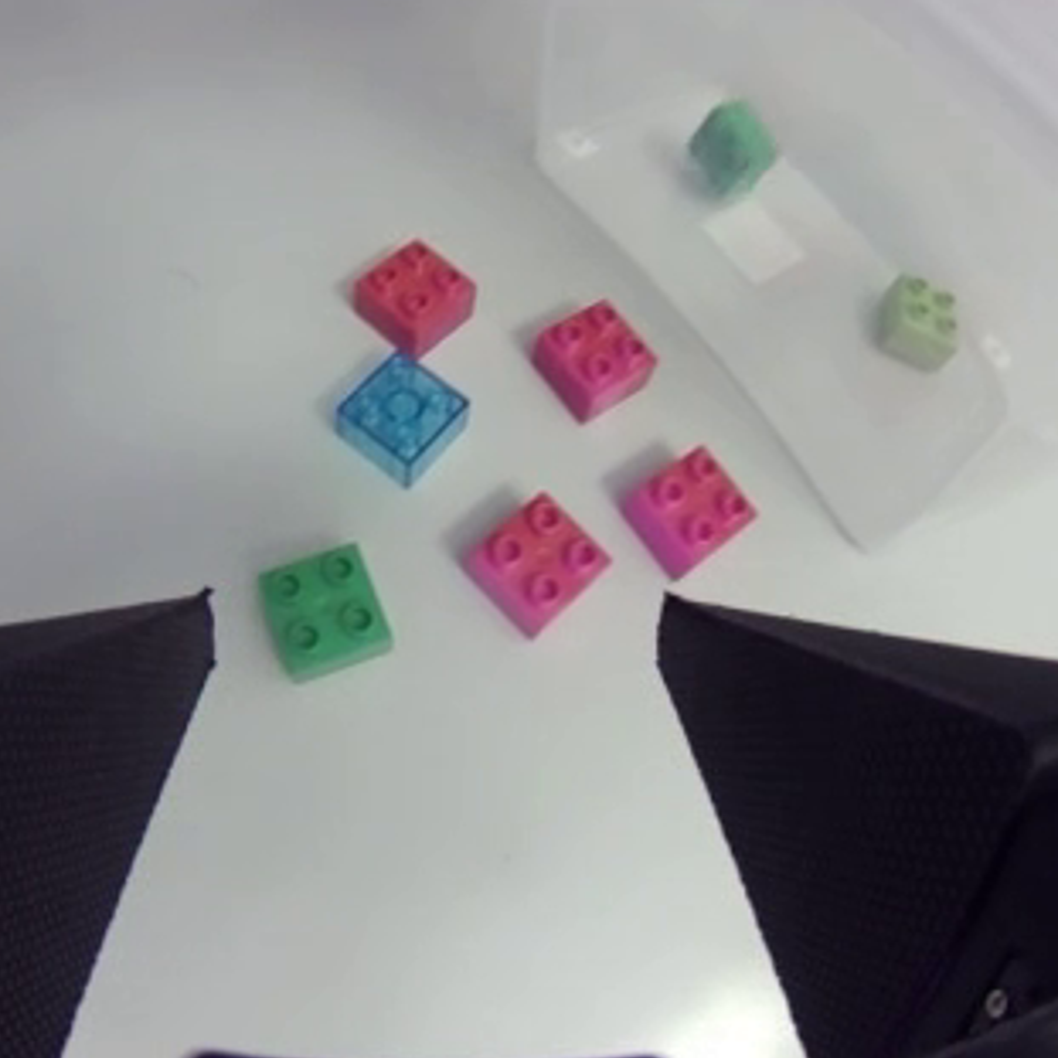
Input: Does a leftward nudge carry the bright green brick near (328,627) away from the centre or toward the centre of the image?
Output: away from the centre
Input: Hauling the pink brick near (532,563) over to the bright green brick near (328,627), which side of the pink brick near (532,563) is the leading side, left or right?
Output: left
